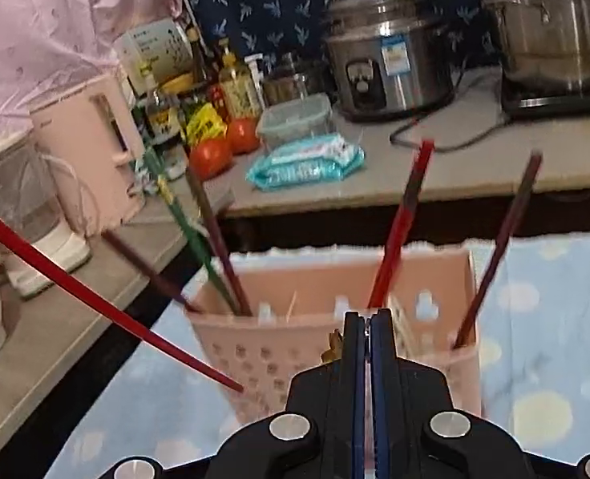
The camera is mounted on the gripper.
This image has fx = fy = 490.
- Could you estimate how far pixel 184,269 is from the camera? Reply in plain English.
- The z-distance from the camera to pixel 184,269 is 0.720 metres.
- depth from camera for pixel 490,59
Reply in plain English.
- Pixel 490,59 is at a depth of 1.098 metres.
- does pixel 398,420 exceed 0.2 metres in distance from the camera
Answer yes or no.
- No.
